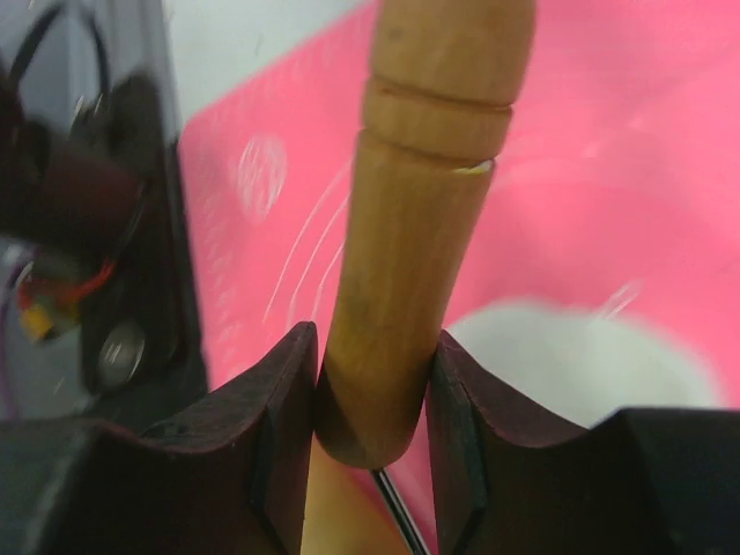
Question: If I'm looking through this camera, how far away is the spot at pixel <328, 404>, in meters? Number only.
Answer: 0.124

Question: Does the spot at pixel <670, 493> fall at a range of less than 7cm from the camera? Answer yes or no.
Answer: Yes

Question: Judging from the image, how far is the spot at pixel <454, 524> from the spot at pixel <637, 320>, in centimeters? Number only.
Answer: 10.6

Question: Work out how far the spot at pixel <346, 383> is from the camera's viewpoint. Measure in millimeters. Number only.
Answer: 117

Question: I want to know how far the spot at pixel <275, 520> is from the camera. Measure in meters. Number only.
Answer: 0.083

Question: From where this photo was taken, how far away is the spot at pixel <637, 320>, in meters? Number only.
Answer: 0.162

